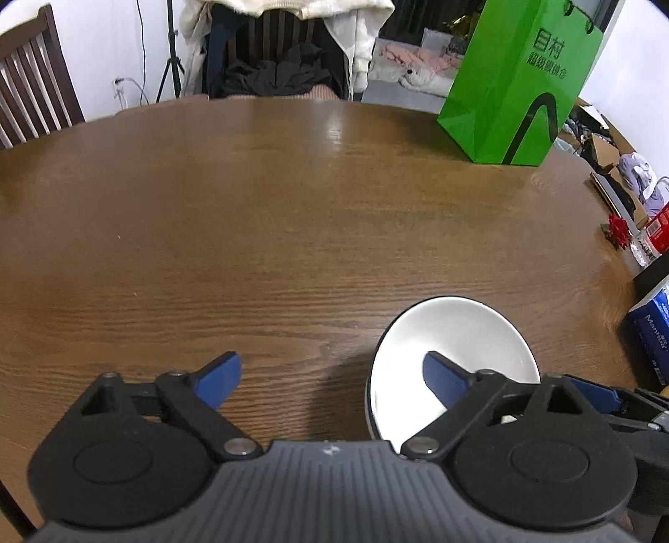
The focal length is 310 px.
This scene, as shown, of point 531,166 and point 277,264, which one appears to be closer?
point 277,264

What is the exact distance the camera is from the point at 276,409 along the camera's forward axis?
18.9 cm

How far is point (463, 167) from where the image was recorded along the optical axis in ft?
1.19

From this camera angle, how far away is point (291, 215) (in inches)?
10.76

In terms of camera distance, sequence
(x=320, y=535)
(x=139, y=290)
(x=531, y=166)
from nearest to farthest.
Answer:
(x=320, y=535) < (x=139, y=290) < (x=531, y=166)

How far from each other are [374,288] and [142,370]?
0.19m

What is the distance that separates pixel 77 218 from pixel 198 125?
18.4 cm

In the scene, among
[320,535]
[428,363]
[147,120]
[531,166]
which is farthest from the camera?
[531,166]

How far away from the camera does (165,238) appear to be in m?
0.24

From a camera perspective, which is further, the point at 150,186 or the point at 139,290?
the point at 150,186

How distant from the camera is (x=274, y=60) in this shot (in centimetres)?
89.2

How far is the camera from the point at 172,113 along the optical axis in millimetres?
341

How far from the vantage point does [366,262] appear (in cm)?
26.0

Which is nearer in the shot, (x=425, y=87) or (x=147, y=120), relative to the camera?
(x=147, y=120)

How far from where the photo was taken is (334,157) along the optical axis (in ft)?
1.07

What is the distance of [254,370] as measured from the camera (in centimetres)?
20.0

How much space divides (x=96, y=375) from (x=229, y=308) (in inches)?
4.70

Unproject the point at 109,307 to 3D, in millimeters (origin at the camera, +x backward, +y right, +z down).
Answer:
(-201, -177, 22)

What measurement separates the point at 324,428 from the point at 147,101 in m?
1.49

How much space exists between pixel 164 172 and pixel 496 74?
40.3 cm

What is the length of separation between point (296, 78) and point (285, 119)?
0.69 m

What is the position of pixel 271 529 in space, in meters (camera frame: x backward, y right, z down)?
(-0.037, -0.010, 0.040)

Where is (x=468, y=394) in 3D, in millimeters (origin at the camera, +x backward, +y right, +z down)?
(-83, 41, 35)
